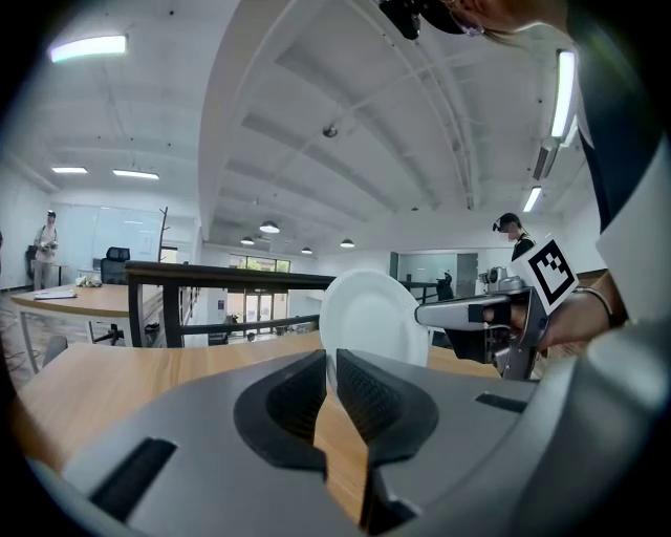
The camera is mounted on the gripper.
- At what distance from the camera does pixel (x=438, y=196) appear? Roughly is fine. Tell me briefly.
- Its depth is about 4.2 metres.
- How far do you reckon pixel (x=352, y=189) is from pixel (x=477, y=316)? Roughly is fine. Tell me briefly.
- Around 5.1 metres.
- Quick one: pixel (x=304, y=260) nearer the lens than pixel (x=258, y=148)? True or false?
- false
